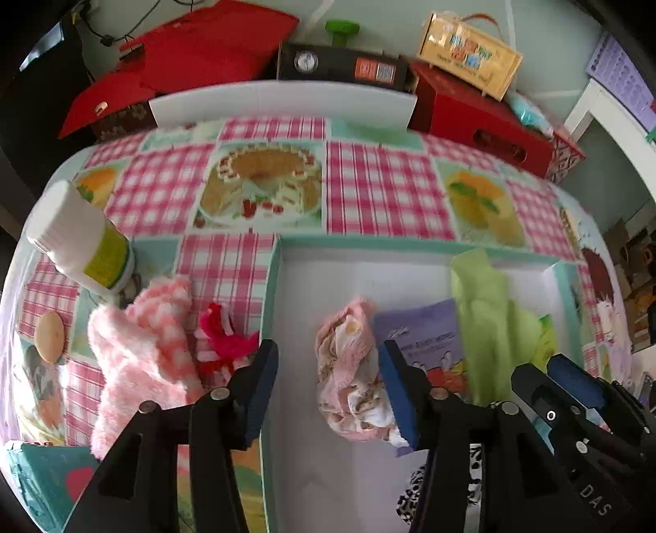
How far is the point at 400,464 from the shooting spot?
13.3 centimetres

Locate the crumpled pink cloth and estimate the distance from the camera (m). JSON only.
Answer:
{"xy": [349, 369], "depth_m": 0.121}

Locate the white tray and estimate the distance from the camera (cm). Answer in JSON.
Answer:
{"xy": [312, 283], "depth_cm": 17.9}

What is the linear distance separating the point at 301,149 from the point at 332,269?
141mm

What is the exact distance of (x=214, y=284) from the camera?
0.580ft

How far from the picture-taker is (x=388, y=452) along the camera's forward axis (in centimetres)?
13.6

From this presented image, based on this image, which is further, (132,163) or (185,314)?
(132,163)

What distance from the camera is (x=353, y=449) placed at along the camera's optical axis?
0.448 feet

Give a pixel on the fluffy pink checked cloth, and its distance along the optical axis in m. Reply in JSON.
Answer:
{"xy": [140, 340], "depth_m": 0.115}

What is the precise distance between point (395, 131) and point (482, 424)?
0.317 meters

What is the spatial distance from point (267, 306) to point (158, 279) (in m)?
0.101

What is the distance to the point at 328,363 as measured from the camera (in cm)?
13.7

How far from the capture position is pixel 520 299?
0.193 meters

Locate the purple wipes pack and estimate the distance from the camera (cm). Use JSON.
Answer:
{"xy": [422, 328], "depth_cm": 15.0}

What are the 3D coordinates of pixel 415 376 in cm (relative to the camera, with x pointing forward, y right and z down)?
(8.6, 3.3, 3.6)

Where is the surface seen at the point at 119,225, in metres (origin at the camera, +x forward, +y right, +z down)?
(0.187, -0.211, -0.057)

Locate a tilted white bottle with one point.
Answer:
(78,242)

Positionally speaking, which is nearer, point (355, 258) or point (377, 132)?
point (355, 258)

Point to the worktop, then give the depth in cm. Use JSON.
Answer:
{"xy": [369, 189], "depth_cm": 22.5}

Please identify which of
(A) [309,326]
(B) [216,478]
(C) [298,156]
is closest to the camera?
(B) [216,478]

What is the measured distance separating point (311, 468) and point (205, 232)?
19.7 centimetres

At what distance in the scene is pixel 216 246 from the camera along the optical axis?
18.9 centimetres

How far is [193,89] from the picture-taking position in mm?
248
